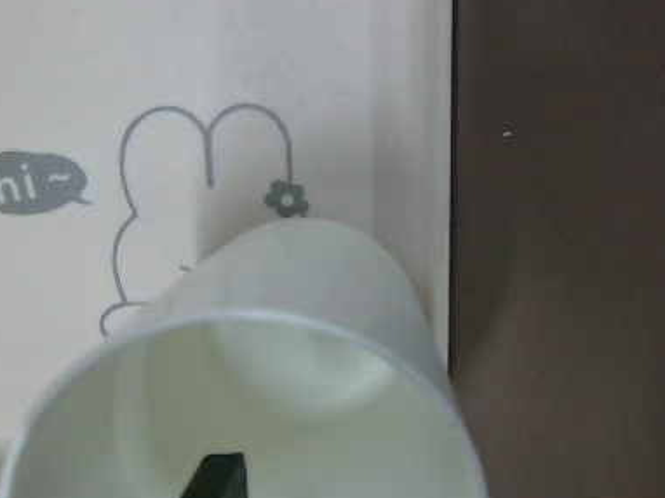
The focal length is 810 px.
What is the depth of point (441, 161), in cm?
20.1
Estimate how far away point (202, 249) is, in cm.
20.6
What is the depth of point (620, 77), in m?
0.20
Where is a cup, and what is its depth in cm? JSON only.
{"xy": [288, 354], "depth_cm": 21.4}
